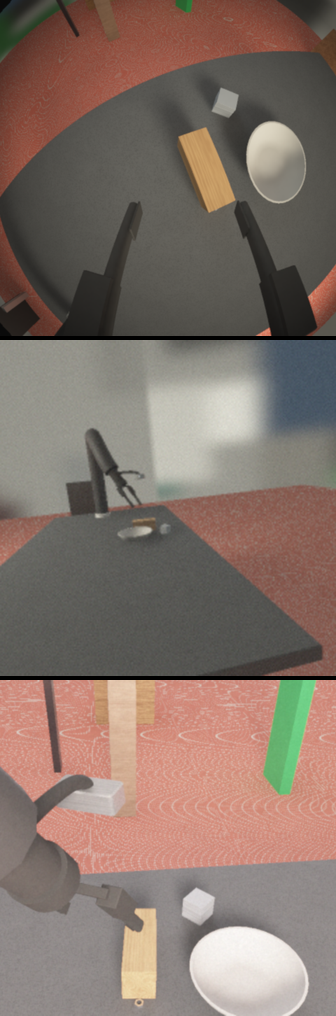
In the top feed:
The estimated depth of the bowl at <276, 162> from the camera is 226 millimeters.
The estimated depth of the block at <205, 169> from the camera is 184 millimeters.
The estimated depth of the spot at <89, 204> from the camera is 233 millimeters.
